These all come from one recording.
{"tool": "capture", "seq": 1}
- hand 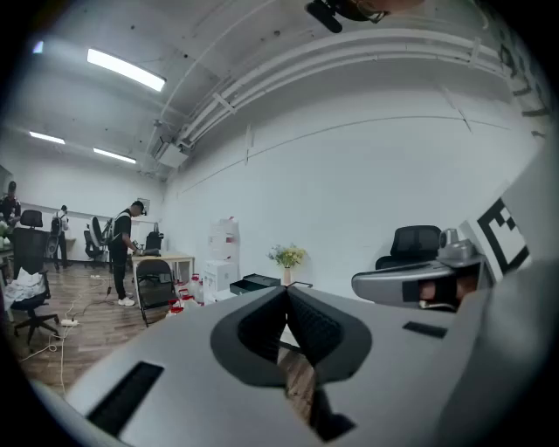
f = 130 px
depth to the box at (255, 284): 82.8 cm
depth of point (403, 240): 60.7 cm
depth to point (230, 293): 77.6 cm
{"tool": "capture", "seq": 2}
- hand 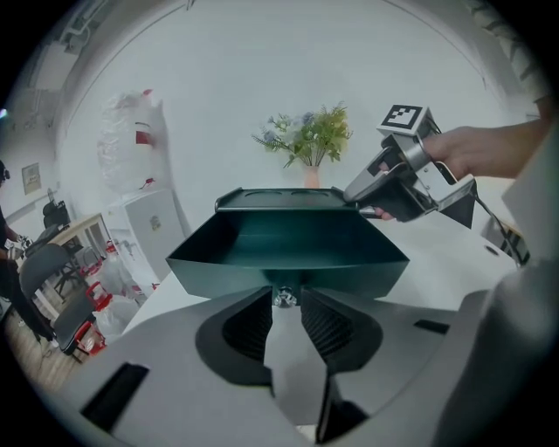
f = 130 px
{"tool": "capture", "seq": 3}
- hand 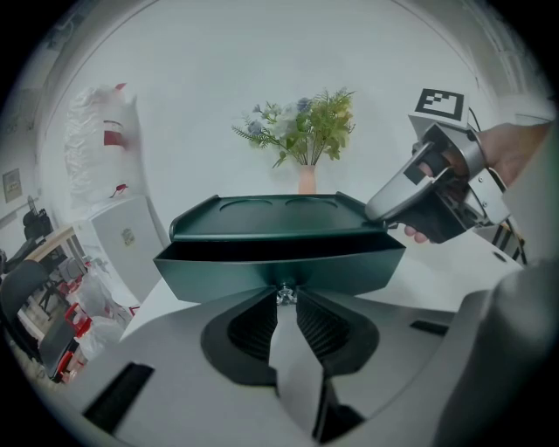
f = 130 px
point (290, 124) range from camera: 24.2 cm
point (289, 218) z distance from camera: 15.4 cm
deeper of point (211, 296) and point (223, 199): Point (223, 199)
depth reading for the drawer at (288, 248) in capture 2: 20.6 cm
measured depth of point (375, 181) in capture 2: 15.8 cm
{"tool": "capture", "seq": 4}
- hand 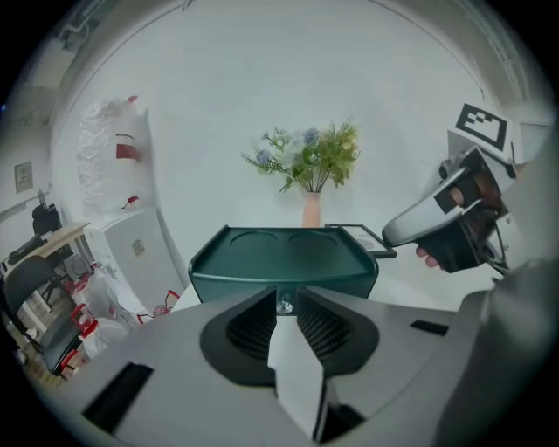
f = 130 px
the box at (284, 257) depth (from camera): 18.4 cm
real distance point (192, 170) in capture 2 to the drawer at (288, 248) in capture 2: 61.5 cm
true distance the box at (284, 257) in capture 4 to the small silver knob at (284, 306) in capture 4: 6.7 cm
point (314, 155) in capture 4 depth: 26.0 cm
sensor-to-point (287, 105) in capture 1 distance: 135.7 cm
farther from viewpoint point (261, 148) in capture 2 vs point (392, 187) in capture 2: Point (261, 148) in capture 2
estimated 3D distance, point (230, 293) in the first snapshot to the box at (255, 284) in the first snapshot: 17.3 cm
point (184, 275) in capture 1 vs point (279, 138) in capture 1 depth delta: 97.6 cm
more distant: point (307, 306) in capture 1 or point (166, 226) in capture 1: Point (166, 226) in capture 1
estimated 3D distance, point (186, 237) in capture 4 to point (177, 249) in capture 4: 12.2 cm
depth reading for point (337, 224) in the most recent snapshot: 45.8 cm
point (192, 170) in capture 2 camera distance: 53.2 cm
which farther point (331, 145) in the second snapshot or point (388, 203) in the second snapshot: Point (331, 145) in the second snapshot
